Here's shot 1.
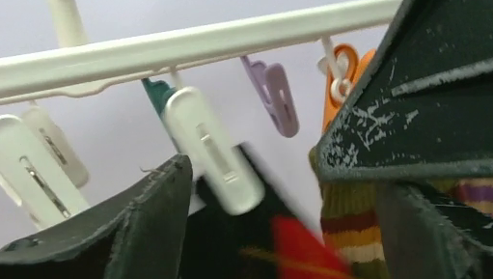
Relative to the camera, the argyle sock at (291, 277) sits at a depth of 6.6 inches.
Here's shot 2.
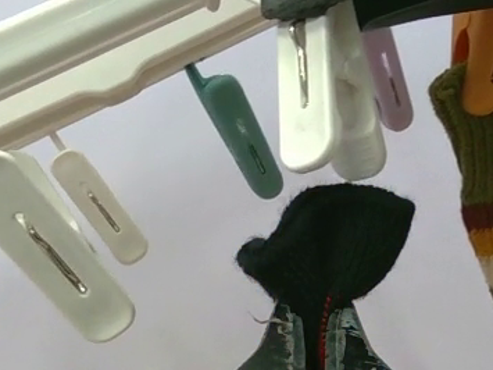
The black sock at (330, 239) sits 5.5 inches from the camera.
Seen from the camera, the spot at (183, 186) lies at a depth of 19.4 inches.
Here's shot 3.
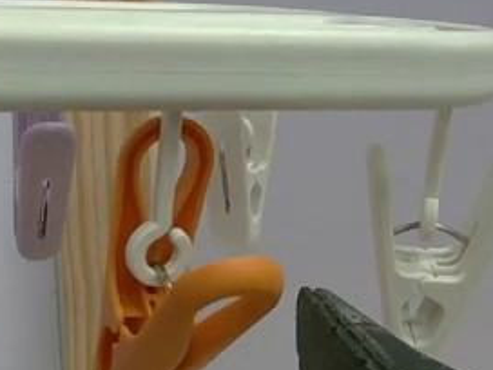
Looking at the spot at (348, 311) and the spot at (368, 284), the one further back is the spot at (368, 284).
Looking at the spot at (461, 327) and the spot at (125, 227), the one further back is the spot at (461, 327).
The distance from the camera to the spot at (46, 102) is 4.4 inches.
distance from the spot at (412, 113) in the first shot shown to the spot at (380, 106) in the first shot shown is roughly 0.4 inches
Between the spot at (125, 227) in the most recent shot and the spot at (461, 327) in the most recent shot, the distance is 21.6 inches.
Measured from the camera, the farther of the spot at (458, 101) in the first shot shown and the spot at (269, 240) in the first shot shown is the spot at (269, 240) in the first shot shown.
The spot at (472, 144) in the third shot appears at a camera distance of 23.9 inches.
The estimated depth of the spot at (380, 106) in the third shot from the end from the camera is 4.3 inches.
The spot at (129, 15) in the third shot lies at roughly 4.6 inches from the camera.
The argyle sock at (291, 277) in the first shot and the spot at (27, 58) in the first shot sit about 4.9 inches from each other.
